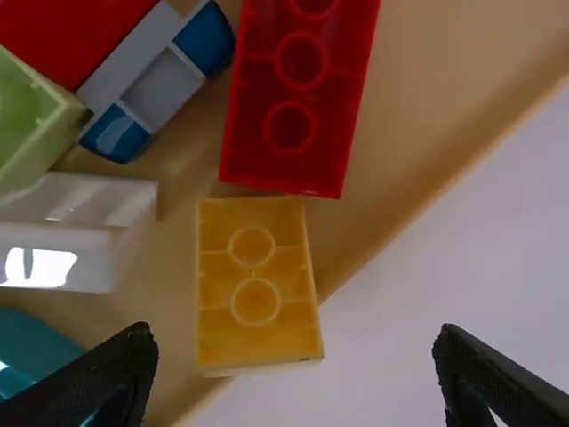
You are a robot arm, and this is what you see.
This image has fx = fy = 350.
To get the small yellow block seen at (258, 306) over to the light green block seen at (42, 116), would it have to go right or left in the image?
left
If the gripper fingers can only open to 70 millimetres, is the small yellow block seen at (258, 306) too wide to fit between them?
nope
Toward the red block seen at (303, 49): must the light green block seen at (42, 116) shift left or right in the frame?
right
Vertically in the frame, which direction is the small yellow block seen at (258, 306) from the red block seen at (303, 49): down or up?
down
